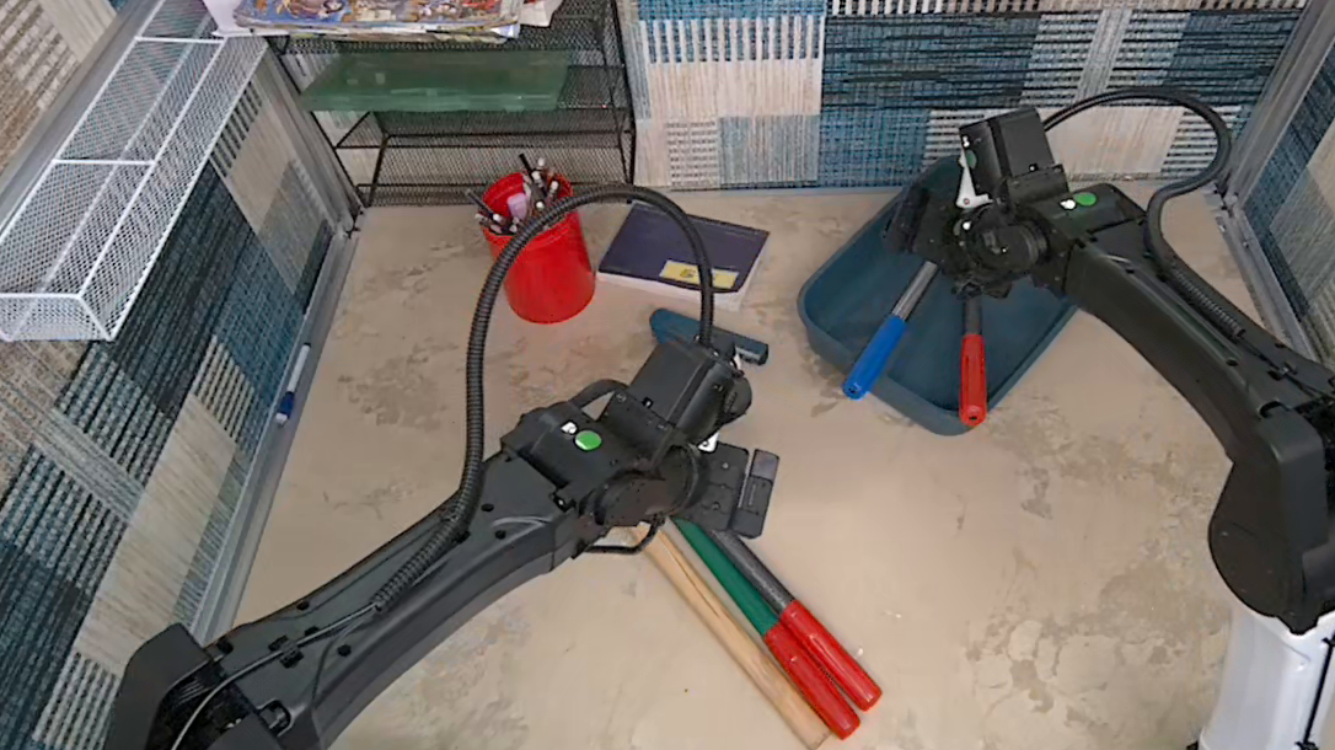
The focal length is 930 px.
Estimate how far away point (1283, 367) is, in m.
0.54
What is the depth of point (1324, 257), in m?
1.10
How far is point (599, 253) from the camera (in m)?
1.16
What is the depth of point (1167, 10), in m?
1.08
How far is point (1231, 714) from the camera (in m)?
0.63
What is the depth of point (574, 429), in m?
0.57
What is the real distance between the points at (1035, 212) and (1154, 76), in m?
0.60
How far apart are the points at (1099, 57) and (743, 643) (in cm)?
79.1
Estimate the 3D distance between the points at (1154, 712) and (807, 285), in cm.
52.8
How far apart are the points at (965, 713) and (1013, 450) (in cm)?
28.0
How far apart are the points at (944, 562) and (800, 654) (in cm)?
17.5
